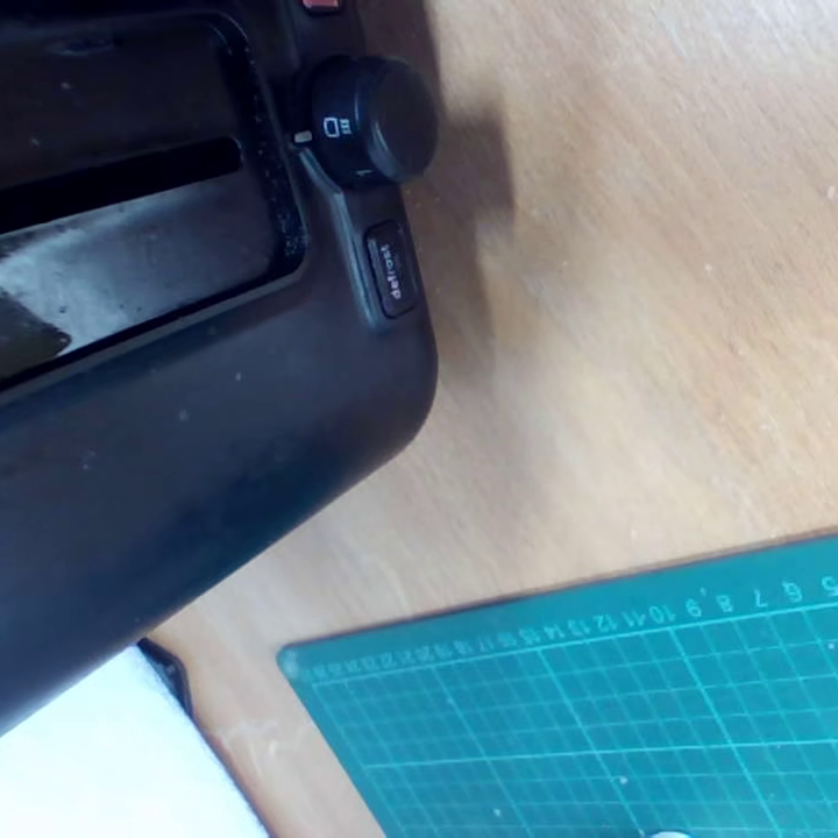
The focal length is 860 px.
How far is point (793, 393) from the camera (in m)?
0.292
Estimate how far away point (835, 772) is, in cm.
34.9
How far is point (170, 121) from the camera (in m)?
0.222
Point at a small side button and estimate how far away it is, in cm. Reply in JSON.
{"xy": [389, 248], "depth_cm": 28.3}
